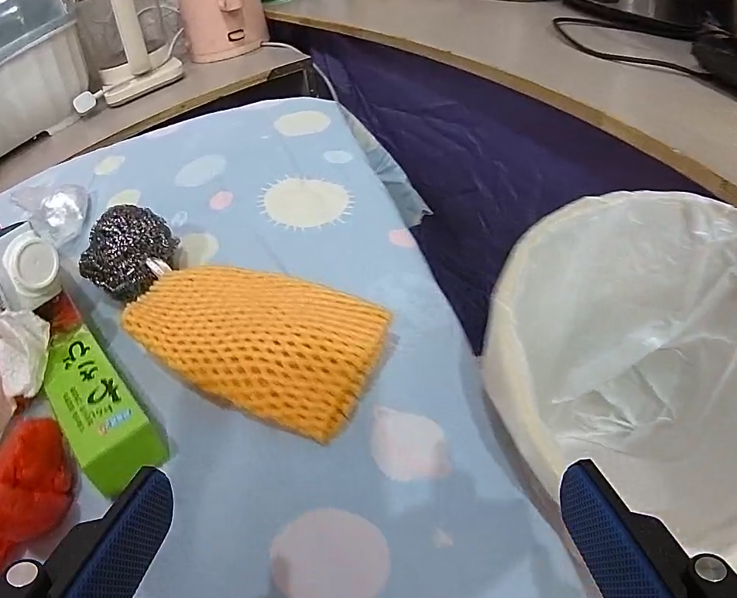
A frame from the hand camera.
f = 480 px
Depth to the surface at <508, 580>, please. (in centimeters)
16.2 cm
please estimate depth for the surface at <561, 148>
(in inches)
19.0 in
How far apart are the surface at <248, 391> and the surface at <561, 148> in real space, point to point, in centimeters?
43.7 cm
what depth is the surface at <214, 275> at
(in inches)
10.1 in
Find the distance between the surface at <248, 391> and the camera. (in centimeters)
20.7 cm
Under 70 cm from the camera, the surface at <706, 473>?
yes
